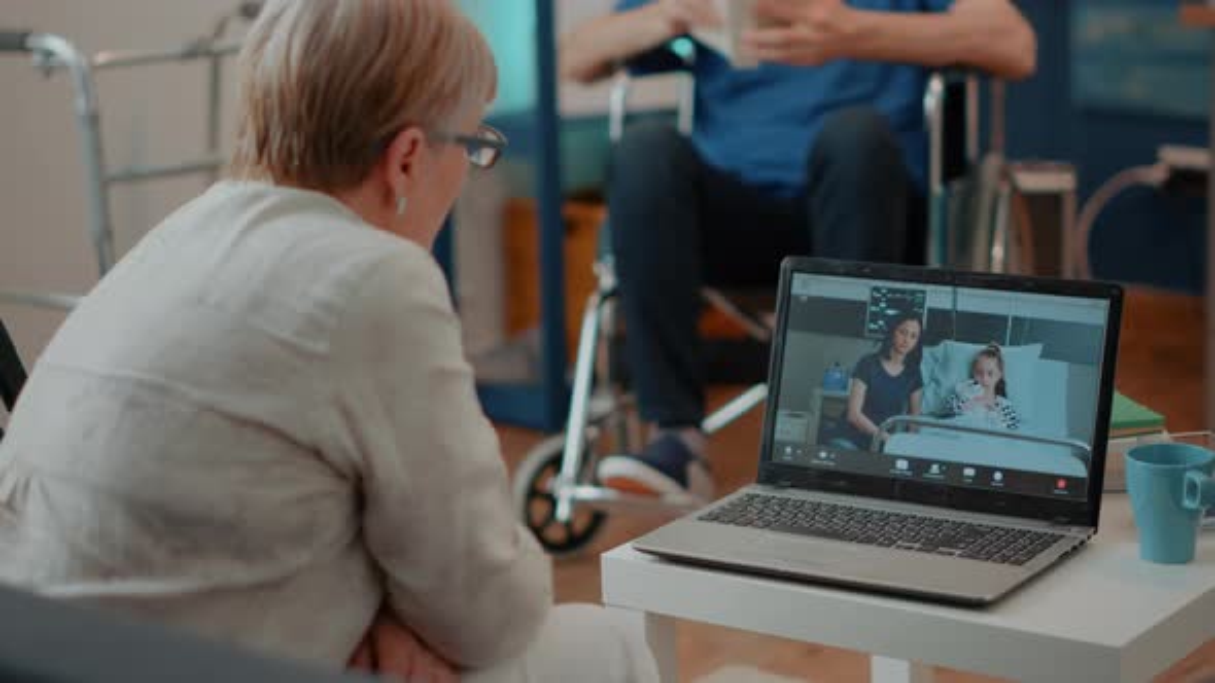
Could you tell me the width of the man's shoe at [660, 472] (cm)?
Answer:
9.9 centimetres
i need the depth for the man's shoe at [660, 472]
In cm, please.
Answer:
494.8 centimetres
